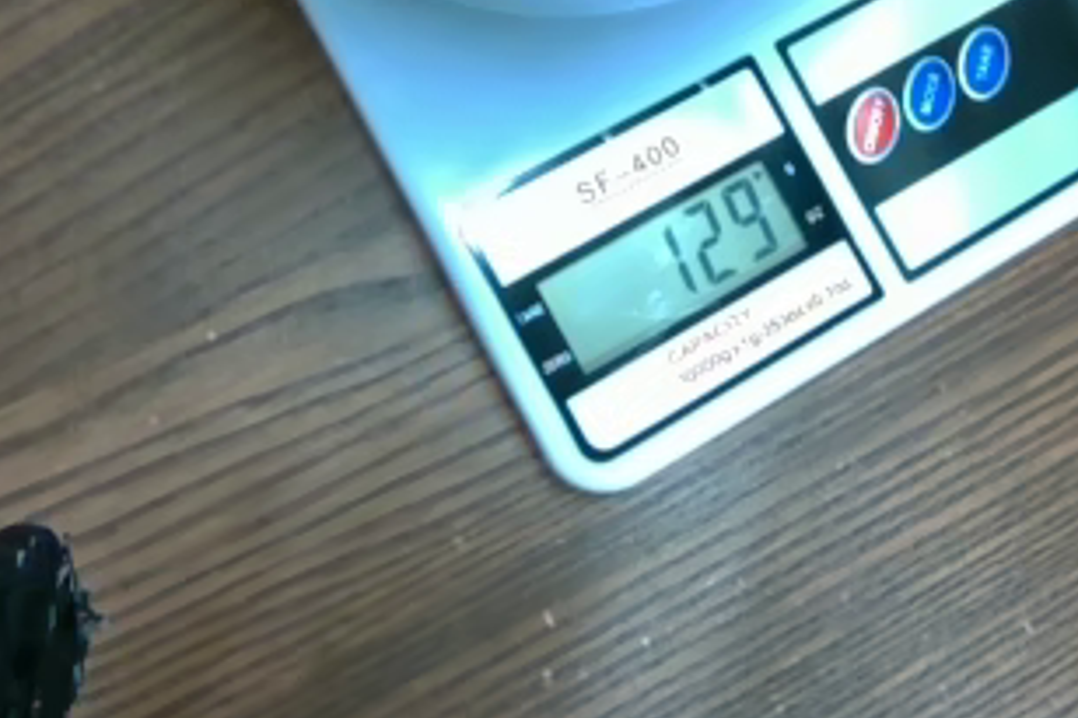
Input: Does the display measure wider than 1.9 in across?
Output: No.
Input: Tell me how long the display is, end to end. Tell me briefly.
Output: Looks like 2.0 in.
